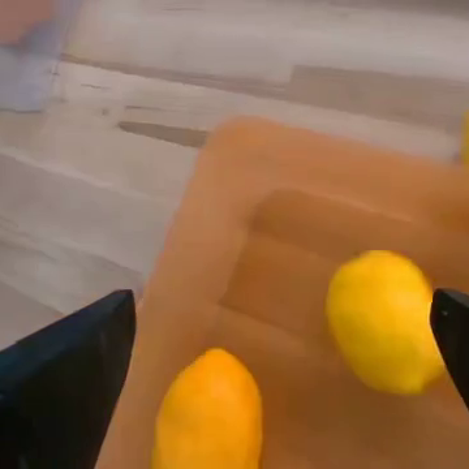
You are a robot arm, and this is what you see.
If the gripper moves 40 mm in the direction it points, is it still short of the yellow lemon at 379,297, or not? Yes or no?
yes
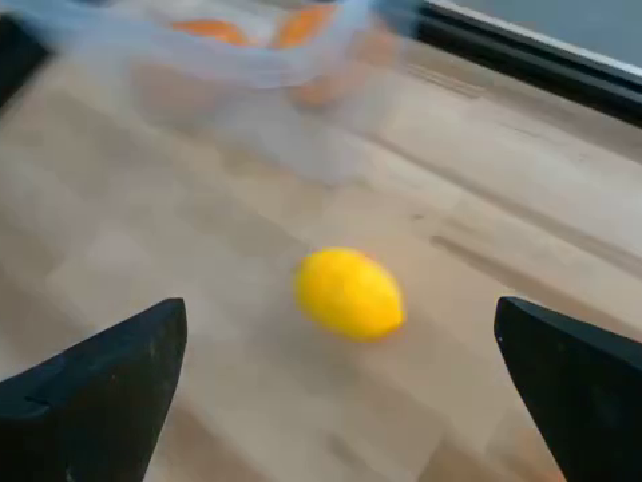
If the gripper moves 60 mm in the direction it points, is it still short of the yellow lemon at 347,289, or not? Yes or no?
yes
